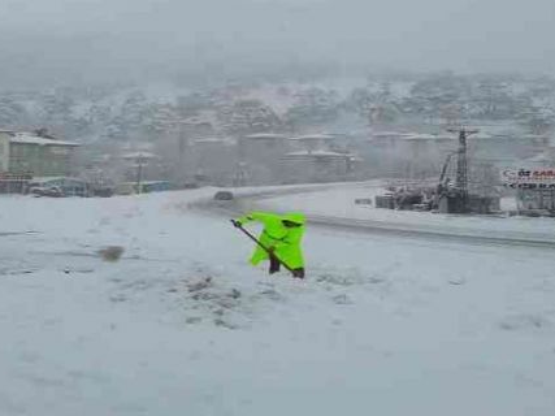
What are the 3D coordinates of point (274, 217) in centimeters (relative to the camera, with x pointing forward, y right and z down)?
(1350, -4, 16)

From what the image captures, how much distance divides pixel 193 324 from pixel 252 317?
34.3 inches

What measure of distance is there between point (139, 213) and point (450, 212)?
73.4 feet

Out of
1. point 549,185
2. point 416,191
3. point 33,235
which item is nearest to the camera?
point 33,235

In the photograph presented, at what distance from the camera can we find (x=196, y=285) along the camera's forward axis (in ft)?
36.2

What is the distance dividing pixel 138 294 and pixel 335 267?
18.6 ft

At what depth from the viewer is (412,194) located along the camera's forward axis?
59.6 meters

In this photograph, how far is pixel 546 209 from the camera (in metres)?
48.9

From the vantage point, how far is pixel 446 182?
57.6 metres

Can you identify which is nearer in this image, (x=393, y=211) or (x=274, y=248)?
(x=274, y=248)

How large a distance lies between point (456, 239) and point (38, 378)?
21.9m

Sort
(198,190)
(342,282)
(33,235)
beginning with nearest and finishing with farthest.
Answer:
(342,282) → (33,235) → (198,190)

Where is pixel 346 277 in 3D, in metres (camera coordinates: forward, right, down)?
(13.66, 1.16, 1.18)

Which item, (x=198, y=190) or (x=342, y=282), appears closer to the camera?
(x=342, y=282)

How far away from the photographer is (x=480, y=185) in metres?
71.2

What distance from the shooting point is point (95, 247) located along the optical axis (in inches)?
743

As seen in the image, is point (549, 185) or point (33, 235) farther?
point (549, 185)

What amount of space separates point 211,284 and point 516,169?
41689mm

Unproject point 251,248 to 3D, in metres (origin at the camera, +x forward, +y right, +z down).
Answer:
(19.58, -0.63, 1.00)

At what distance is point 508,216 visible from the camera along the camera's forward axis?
46.6 metres

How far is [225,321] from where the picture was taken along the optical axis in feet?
30.1

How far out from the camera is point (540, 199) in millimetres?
50054

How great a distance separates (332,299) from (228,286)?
1.45 metres
